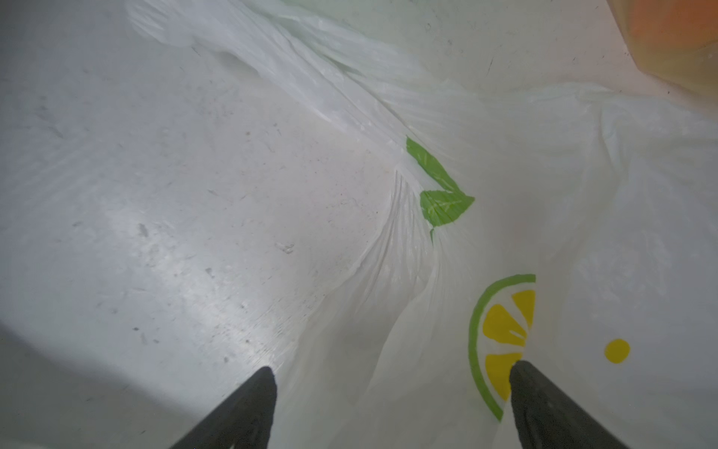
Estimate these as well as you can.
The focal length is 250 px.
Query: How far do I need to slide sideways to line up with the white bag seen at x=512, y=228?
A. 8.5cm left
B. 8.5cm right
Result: B
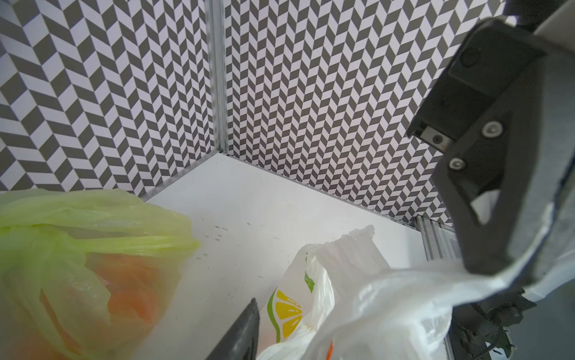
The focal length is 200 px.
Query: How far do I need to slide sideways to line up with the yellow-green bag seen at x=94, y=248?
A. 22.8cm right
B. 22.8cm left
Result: B
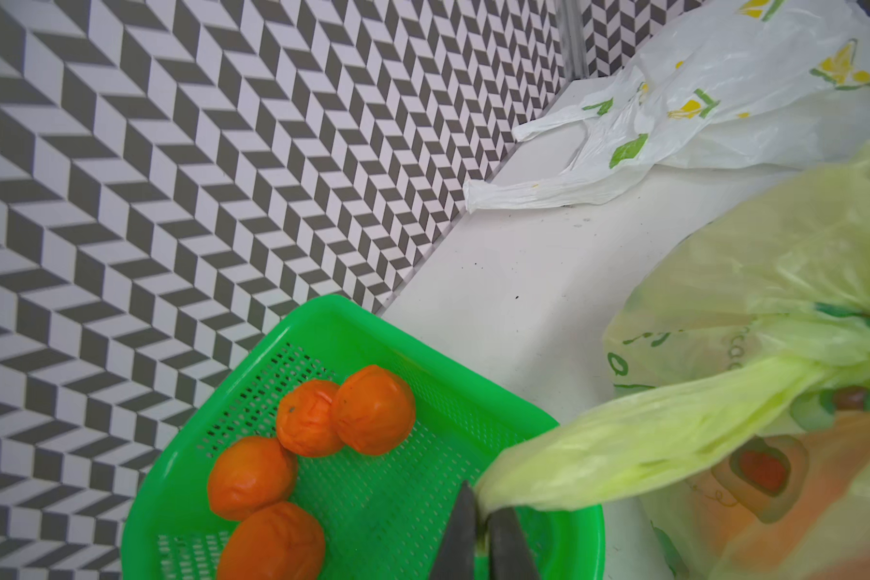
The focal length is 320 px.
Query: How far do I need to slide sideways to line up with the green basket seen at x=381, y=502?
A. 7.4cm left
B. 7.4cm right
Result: A
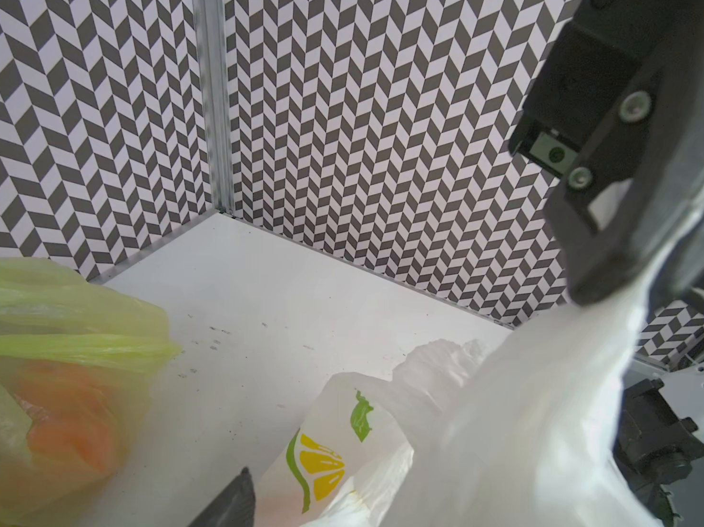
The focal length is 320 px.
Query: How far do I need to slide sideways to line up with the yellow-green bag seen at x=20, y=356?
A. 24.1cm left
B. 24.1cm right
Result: A
